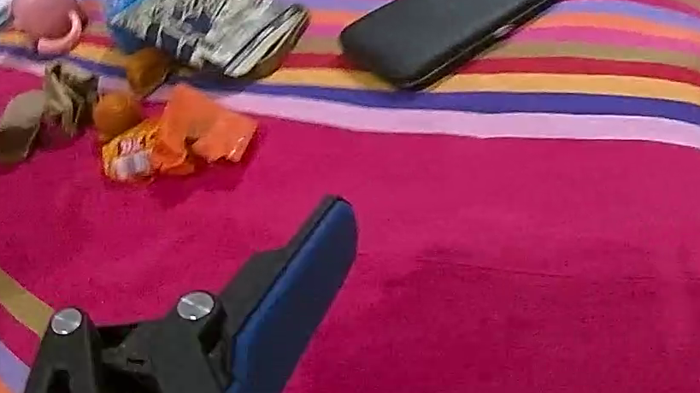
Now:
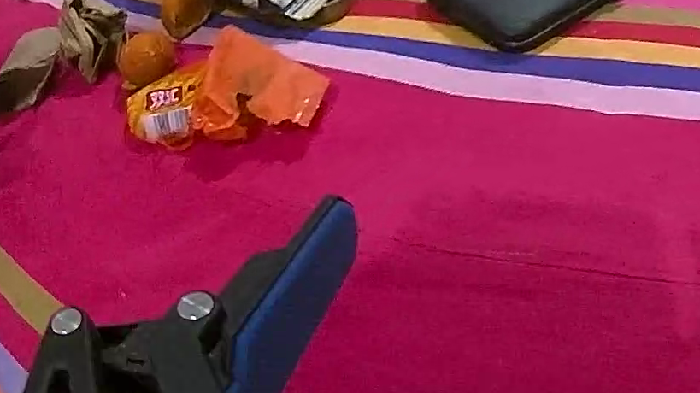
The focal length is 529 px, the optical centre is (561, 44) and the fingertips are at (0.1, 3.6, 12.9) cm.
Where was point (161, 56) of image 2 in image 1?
[128, 112]
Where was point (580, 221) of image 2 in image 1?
[459, 231]
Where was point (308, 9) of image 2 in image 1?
[244, 67]
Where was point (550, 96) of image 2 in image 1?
[436, 126]
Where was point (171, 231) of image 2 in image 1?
[140, 249]
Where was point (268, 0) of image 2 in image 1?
[210, 61]
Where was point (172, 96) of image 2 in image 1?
[137, 144]
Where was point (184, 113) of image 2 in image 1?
[146, 156]
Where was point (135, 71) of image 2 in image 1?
[107, 124]
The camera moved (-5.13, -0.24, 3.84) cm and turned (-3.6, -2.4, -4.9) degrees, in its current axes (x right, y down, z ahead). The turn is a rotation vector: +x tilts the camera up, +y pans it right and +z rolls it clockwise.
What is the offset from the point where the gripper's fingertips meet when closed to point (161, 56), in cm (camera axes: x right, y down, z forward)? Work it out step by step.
Match in image 1: (128, 112)
Lens distortion: too large to triangulate
Depth ≈ 21.1 cm
Right of the camera ≈ -20.3 cm
Down from the camera ≈ 0.6 cm
Offset = (right, down, depth) − fingertips = (-20.3, 0.6, 21.1) − (0.1, 3.6, 12.9) = (-20.4, -3.0, 8.2) cm
Is that point where the fingertips would close? no
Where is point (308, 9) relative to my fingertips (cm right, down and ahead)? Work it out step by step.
Match in image 1: (244, 67)
Lens distortion: too large to triangulate
Depth ≈ 25.9 cm
Right of the camera ≈ -13.6 cm
Down from the camera ≈ -1.8 cm
Offset = (right, down, depth) − fingertips = (-13.6, -1.8, 25.9) − (0.1, 3.6, 12.9) = (-13.7, -5.4, 13.0) cm
Is that point where the fingertips would close? no
